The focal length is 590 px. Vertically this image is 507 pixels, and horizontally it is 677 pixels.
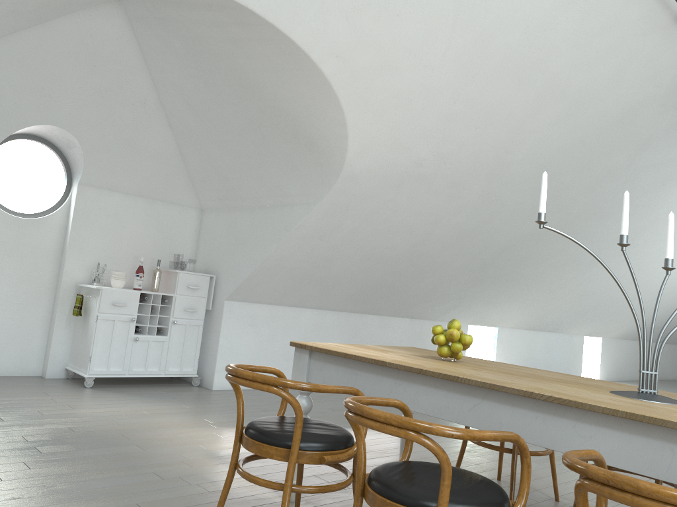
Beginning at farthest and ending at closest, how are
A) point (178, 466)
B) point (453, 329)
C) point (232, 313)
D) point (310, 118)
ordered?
point (232, 313) → point (310, 118) → point (178, 466) → point (453, 329)

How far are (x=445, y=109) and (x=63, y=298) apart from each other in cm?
395

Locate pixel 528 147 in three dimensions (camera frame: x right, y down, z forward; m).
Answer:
(1.79, -0.83, 5.51)

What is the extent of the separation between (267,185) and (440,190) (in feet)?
5.43

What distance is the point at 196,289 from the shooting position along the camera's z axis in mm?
6005

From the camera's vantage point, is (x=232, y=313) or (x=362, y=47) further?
(x=232, y=313)

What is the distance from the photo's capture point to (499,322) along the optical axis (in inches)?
369

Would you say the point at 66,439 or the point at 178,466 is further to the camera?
the point at 66,439

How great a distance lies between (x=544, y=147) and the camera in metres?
5.60

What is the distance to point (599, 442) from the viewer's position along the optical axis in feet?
6.29

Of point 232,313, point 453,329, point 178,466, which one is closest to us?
point 453,329

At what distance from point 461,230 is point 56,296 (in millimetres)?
4185

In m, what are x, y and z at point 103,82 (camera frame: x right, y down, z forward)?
(-2.01, -1.31, 5.02)

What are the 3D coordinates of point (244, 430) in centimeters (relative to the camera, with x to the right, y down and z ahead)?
(-39, 81, 244)

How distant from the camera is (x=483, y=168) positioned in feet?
18.2

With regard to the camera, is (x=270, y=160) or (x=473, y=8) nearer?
(x=473, y=8)

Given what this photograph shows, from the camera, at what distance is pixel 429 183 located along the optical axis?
5.46m

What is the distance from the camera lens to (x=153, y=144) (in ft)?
18.7

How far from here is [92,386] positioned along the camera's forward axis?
17.7 ft

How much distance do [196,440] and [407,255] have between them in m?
3.30

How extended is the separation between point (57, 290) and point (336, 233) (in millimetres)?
2736

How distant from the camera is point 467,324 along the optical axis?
8946 mm

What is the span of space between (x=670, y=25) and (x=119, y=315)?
5371 mm
